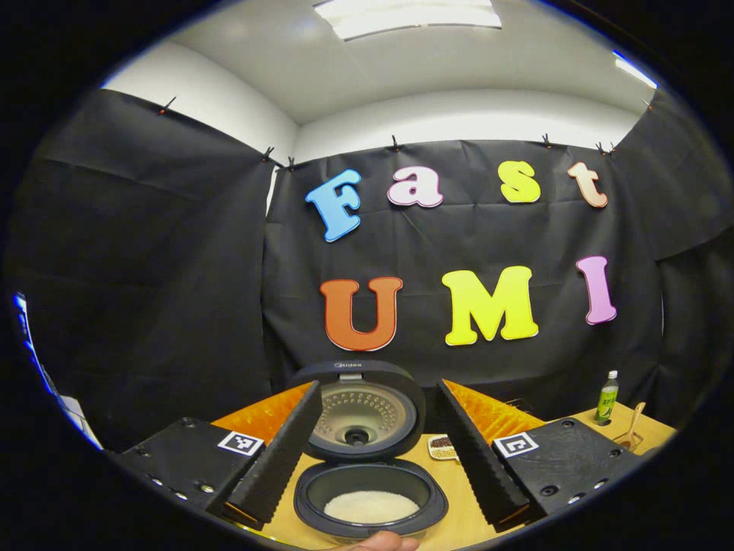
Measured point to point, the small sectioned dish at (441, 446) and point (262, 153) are 1.616 m apart.
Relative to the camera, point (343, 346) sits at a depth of 0.848 m.
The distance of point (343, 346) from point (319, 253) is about 0.436 m.
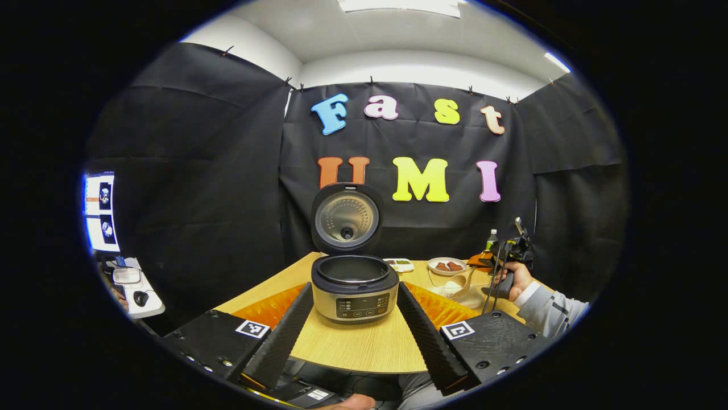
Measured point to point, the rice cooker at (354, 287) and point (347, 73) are 1.639 m apart.
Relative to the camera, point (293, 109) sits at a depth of 1.037 m.
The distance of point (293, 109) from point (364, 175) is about 0.763 m.
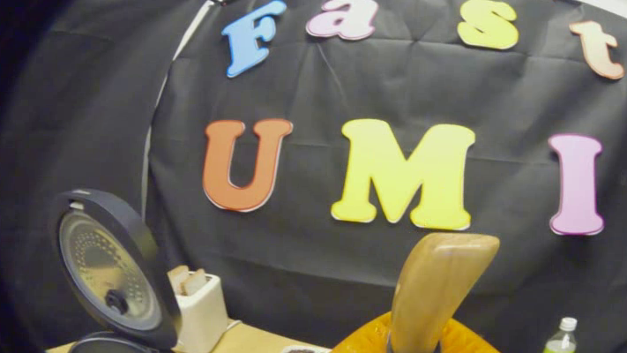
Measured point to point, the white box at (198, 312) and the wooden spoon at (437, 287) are 0.615 m apart.
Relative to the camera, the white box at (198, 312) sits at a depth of 0.526 m.
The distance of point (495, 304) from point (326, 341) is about 0.484 m.
